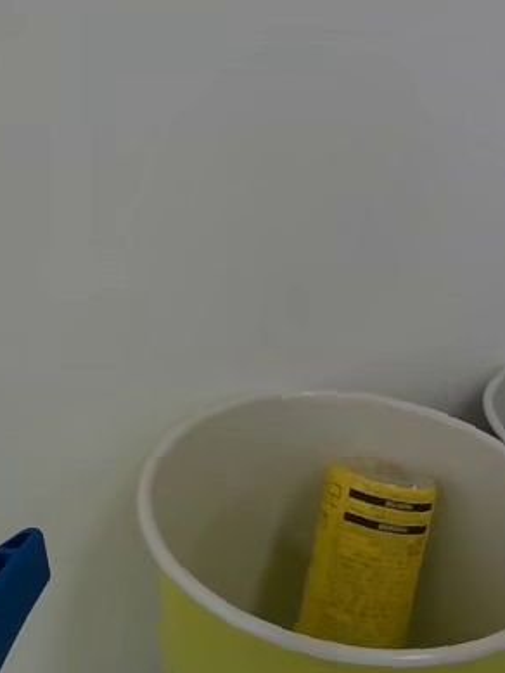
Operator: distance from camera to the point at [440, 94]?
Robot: Measured from the camera, the point at [440, 94] is 15.4in away.
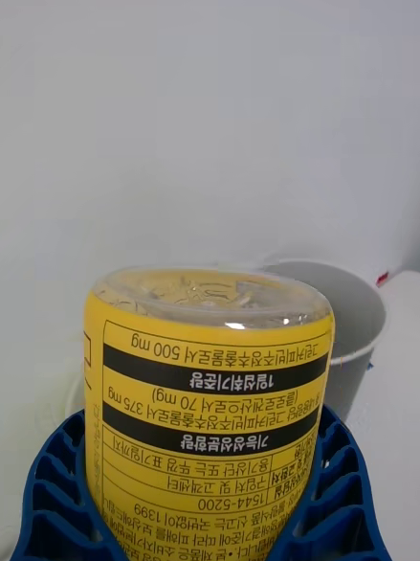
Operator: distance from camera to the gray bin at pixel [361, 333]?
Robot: Measured from the camera, the gray bin at pixel [361, 333] is 19.8in away.
